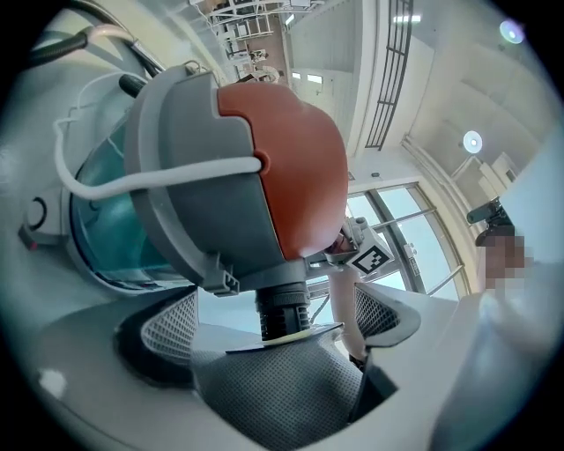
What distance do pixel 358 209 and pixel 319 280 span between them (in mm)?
1826

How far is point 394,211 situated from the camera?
2.625m

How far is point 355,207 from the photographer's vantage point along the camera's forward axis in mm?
2799

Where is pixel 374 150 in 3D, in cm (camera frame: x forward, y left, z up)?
(330.8, -284.4, 228.0)

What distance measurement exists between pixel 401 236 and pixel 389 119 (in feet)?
9.525

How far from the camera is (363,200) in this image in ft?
9.438

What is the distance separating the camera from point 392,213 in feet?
8.546

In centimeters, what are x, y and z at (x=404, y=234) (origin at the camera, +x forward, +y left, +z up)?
(230.8, -268.0, -23.9)

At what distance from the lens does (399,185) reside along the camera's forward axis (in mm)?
2681

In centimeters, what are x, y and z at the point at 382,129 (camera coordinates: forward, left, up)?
(255.3, -262.2, 246.8)

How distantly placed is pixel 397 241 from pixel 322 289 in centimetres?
188.0

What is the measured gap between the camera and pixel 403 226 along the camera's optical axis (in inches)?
94.20

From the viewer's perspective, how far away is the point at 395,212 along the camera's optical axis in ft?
8.586

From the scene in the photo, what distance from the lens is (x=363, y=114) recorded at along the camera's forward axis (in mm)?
2085

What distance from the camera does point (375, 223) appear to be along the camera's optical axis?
2556 millimetres
